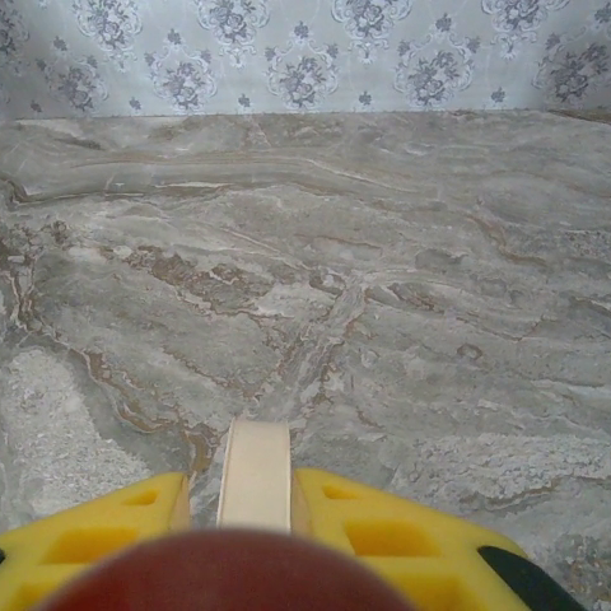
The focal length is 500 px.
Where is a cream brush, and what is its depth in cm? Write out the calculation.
Pixel: (256, 475)
Edges: (223, 471), (291, 477)
Apparent span = √((291 - 223)² + (477 - 471)²) = 68 px
Physical span ≈ 1.3 cm
Distance = focal length · physical span / apparent span = 500 · 1.3 / 68 = 9.6 cm
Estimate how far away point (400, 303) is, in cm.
34.0
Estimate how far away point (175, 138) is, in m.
0.49
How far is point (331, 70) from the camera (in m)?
0.45
